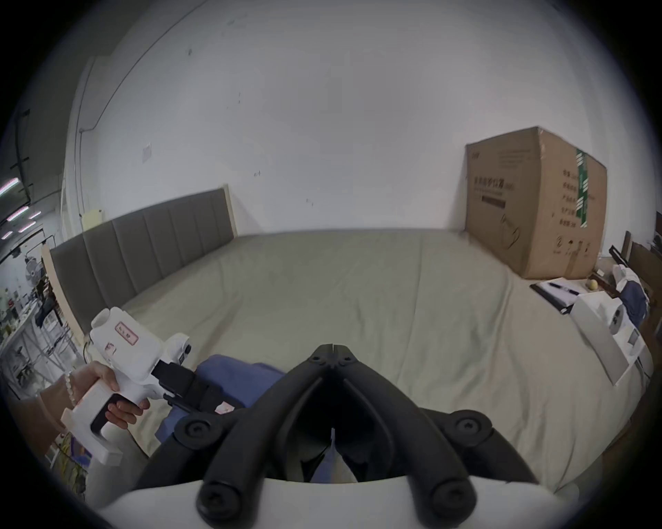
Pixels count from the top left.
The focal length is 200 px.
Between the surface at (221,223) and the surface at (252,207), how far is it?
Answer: 23.3 cm
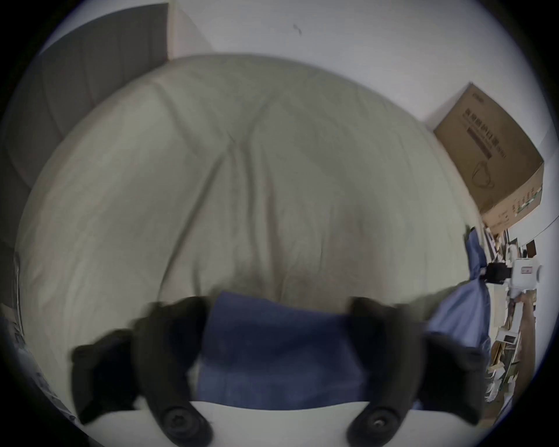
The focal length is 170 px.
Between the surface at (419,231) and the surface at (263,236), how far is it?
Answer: 20.1 cm
